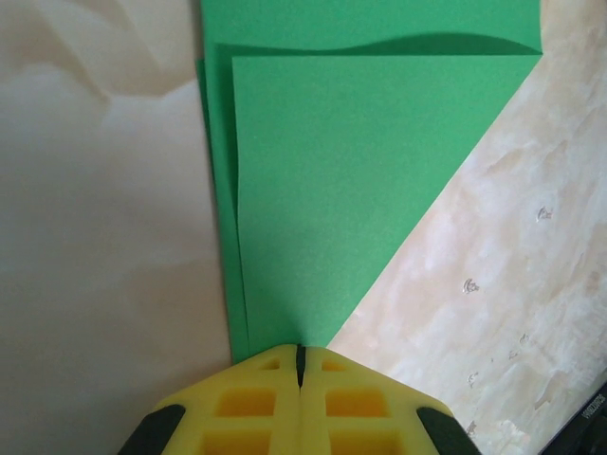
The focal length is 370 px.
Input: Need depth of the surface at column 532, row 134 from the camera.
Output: 0.132 metres.
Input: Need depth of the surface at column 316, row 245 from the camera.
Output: 0.085 metres.
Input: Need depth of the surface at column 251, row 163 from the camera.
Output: 0.070 metres.
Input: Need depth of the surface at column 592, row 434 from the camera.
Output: 0.332 metres.
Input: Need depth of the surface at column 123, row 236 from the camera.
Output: 0.062 metres.
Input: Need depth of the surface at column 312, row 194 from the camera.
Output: 0.079 metres.
